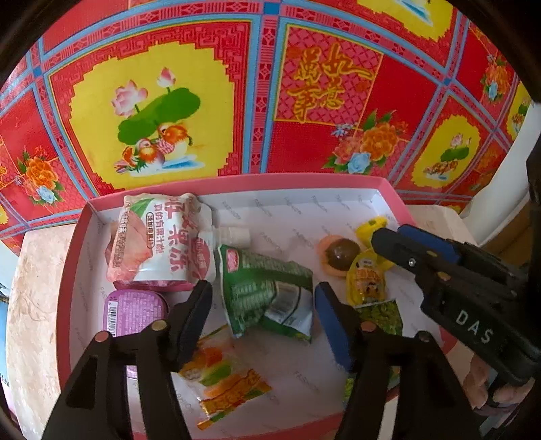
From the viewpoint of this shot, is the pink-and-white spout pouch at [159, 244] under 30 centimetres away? yes
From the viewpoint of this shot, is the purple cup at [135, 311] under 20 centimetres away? yes
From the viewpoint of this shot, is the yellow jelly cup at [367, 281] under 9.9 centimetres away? no
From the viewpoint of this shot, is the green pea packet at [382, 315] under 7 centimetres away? no
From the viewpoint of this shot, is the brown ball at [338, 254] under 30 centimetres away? yes
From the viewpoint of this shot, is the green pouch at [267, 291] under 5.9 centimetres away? no
